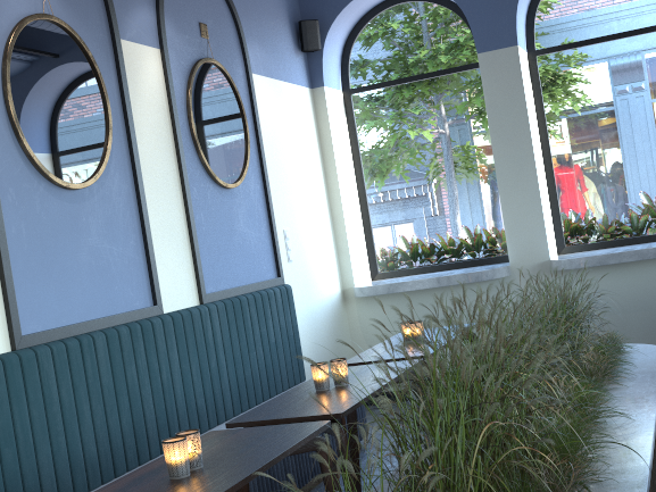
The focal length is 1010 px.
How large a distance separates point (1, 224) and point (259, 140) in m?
3.03

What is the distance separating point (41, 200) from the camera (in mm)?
4643

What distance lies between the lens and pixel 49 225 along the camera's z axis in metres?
4.68

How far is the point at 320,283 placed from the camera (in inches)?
312

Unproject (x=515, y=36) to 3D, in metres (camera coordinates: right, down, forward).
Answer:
(1.45, -1.62, 7.83)

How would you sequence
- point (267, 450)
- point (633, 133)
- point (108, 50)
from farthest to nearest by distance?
point (633, 133) > point (108, 50) > point (267, 450)

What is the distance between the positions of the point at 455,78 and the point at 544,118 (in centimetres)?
82

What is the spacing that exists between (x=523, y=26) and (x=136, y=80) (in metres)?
3.75

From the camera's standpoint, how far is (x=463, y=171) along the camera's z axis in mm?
8525

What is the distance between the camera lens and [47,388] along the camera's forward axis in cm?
435

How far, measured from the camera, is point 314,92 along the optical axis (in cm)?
839

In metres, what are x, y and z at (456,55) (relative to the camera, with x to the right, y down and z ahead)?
(1.08, -1.60, 8.49)

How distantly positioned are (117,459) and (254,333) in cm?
180

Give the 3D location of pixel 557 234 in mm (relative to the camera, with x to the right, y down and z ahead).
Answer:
(1882, -93, 8272)

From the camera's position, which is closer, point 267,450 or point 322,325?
point 267,450

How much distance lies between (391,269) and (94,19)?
4144 mm

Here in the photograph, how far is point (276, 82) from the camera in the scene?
767cm

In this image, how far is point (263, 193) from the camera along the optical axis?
7105mm

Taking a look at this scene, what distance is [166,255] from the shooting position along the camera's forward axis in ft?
18.6

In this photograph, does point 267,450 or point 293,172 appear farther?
point 293,172

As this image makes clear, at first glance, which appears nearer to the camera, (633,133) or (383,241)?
(633,133)

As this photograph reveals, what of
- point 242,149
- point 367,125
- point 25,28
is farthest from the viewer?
point 367,125

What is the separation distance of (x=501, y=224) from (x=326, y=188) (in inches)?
58.9
